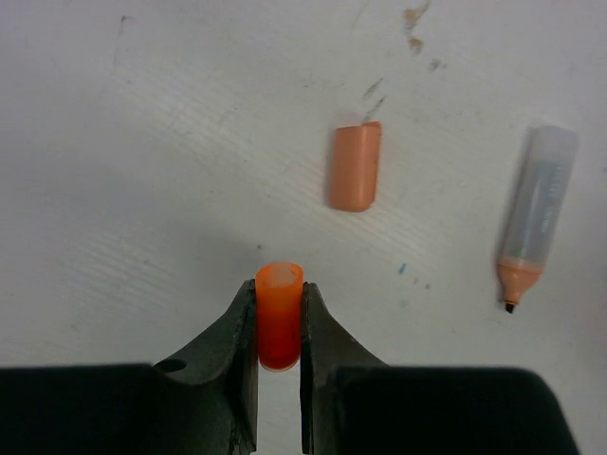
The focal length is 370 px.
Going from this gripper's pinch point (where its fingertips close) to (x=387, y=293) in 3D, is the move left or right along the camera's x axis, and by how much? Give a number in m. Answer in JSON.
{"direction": "right", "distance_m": 0.050}

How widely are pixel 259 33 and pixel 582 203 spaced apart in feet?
0.661

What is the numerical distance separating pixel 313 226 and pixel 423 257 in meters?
0.063

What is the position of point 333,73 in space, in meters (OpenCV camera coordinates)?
(0.012, -0.079, 0.185)

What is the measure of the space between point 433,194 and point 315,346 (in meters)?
0.138

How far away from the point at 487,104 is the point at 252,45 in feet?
0.415

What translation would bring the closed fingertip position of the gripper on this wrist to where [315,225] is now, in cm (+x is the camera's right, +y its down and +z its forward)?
(1.1, -2.7, 4.2)

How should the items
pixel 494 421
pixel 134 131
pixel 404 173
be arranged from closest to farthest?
pixel 494 421
pixel 134 131
pixel 404 173

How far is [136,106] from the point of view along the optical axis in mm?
173

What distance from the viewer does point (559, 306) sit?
8.47 inches

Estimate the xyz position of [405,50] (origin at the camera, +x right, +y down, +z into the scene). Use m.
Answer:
(0.049, -0.092, 0.189)

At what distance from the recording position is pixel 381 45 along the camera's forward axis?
0.613 ft

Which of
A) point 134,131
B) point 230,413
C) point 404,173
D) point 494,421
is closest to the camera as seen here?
point 494,421

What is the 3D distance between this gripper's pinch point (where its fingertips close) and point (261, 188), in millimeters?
61

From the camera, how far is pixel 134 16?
0.557ft

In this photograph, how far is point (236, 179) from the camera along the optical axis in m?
0.183

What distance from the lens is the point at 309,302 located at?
0.121 meters

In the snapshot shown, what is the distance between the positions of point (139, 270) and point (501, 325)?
199mm

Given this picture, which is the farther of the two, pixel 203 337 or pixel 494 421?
pixel 203 337

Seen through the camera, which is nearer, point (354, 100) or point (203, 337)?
point (203, 337)

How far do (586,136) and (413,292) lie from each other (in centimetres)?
13.3

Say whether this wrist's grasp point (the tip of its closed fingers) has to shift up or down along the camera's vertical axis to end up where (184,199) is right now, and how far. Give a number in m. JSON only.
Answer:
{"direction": "up", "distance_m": 0.039}

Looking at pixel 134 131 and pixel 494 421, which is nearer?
pixel 494 421

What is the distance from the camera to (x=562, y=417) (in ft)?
0.105

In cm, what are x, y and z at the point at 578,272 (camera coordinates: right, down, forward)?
(15.8, 2.5, 21.5)

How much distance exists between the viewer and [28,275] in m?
0.173

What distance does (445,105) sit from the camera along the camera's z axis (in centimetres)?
19.4
